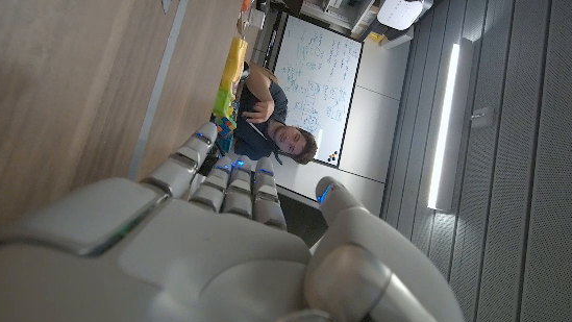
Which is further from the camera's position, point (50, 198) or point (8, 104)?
point (50, 198)

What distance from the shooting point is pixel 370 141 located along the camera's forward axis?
95.19 inches

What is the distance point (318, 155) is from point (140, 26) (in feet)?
6.24

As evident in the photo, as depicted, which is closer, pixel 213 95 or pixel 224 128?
pixel 213 95

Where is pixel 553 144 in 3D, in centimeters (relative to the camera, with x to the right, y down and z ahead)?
(134.3, -7.8, 117.7)

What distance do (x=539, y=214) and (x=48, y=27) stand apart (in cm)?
176.0

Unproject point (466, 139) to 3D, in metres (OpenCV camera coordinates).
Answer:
(1.277, -0.144, 1.654)

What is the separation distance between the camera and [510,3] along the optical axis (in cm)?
158.9

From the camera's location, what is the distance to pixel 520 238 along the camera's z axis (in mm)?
1217

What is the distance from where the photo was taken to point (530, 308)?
1109mm

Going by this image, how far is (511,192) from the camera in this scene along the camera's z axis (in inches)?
51.42

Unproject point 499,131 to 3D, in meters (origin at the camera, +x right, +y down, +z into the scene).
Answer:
(1.322, -0.167, 1.447)

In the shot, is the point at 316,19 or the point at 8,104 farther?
the point at 316,19

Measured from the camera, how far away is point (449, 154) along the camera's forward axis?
5.470 ft

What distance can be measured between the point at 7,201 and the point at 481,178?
1.95 metres

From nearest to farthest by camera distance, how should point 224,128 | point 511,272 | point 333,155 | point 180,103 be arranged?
point 180,103 < point 224,128 < point 511,272 < point 333,155

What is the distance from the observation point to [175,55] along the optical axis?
0.25 meters

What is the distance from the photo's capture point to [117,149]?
0.629 ft

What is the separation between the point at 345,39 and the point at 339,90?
0.45 meters

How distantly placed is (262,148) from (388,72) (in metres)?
1.78

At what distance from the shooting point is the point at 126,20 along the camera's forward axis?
163mm

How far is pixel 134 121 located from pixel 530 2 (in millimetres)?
2253

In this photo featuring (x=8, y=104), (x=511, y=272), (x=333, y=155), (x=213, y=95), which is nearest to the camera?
(x=8, y=104)
